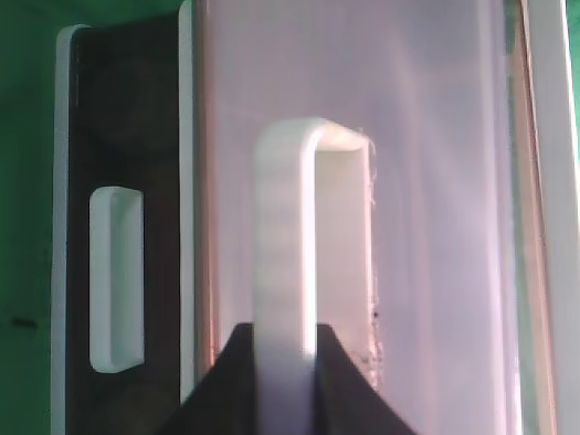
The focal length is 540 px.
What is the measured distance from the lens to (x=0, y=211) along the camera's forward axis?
0.340m

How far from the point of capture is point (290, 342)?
9.9cm

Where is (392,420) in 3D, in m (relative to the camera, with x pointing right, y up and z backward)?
(0.015, -0.029, -0.081)

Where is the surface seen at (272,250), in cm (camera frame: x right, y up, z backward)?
(-0.3, -0.6, -10.3)

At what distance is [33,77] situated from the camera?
371 millimetres

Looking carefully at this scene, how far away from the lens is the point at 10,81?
13.92 inches

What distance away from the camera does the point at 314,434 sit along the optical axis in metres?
0.092

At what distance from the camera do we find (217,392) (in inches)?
3.33

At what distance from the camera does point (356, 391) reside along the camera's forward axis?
8.7 centimetres

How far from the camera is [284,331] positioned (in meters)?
0.100

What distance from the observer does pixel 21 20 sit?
1.200 ft
